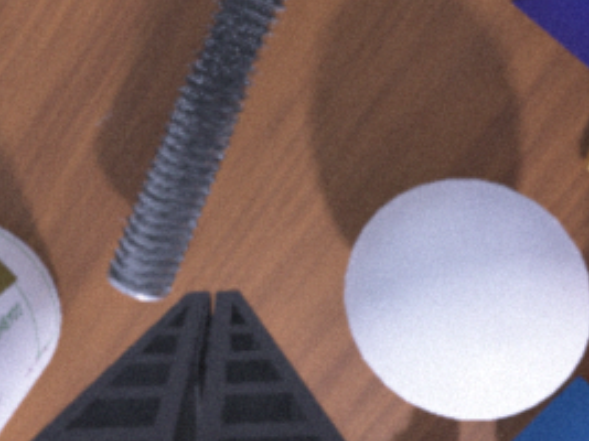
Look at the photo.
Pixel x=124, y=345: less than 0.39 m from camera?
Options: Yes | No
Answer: Yes
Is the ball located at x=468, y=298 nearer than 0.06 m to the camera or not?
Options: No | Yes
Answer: No
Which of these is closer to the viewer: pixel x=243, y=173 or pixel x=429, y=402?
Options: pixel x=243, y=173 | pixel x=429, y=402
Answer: pixel x=429, y=402
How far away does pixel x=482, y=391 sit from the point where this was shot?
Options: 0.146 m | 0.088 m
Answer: 0.146 m
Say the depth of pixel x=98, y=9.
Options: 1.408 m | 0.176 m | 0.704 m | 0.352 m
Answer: 0.176 m
